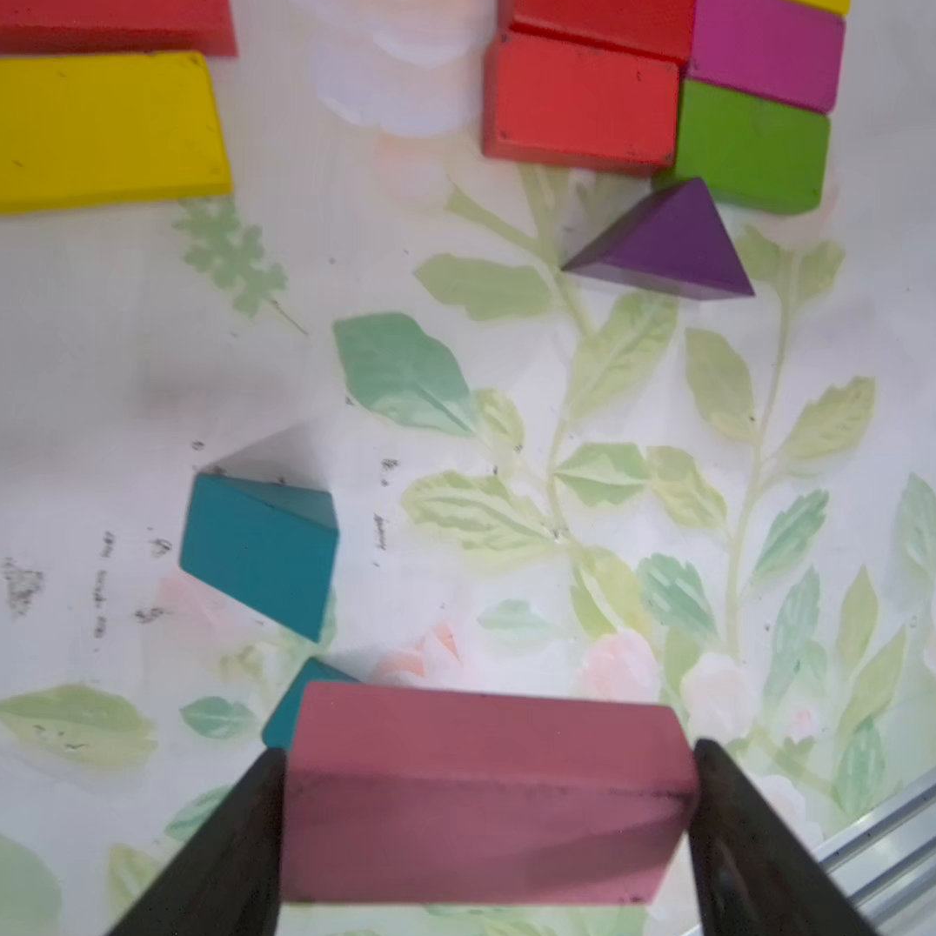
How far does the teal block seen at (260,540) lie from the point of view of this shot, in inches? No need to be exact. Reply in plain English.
The distance from the camera to the teal block seen at (260,540) is 6 in.
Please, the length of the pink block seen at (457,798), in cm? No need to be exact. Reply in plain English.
The actual length of the pink block seen at (457,798) is close to 6 cm.
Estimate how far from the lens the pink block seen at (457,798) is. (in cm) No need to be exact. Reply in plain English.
From the viewpoint of this photo, the pink block seen at (457,798) is 8 cm away.
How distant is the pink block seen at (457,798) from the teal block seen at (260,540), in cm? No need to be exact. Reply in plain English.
The real-world distance between the teal block seen at (260,540) and the pink block seen at (457,798) is approximately 10 cm.
